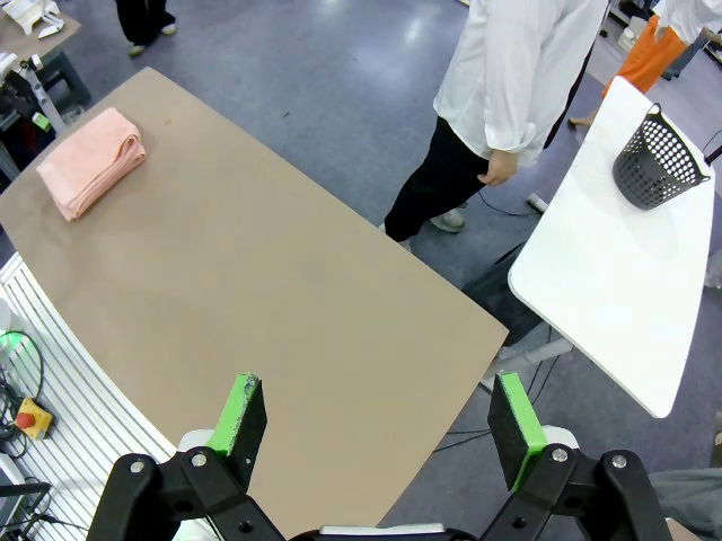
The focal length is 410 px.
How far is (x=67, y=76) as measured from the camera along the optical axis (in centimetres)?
175.0

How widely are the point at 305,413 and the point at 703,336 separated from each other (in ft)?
8.43

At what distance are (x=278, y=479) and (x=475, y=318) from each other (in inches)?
19.73

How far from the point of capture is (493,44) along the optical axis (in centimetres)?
69.8

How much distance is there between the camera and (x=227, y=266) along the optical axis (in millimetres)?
785

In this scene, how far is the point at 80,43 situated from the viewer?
2.12m

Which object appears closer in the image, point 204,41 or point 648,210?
point 648,210

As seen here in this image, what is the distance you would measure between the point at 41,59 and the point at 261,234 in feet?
4.82

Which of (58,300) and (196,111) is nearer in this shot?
(58,300)

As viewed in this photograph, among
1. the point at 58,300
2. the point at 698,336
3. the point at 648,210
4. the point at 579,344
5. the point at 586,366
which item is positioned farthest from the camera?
the point at 698,336

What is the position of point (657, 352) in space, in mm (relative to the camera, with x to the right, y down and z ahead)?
(782, 198, 869)

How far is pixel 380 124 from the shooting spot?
2099 mm

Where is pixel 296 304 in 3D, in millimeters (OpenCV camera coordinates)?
(-128, 52, 778)

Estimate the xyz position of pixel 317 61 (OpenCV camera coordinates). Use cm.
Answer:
(-27.2, -131.7, 223.1)

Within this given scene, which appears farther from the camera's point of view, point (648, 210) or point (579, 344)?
point (648, 210)

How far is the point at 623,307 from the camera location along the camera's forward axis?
900 mm

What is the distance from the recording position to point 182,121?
0.90 metres

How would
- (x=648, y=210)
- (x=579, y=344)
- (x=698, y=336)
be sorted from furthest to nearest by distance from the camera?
(x=698, y=336) > (x=648, y=210) > (x=579, y=344)

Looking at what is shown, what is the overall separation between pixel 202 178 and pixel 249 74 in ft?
5.35

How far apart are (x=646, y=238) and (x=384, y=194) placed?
1229 millimetres

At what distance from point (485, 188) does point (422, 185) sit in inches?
36.20

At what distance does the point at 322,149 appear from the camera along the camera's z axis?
1.98 metres

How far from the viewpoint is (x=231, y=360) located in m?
0.72
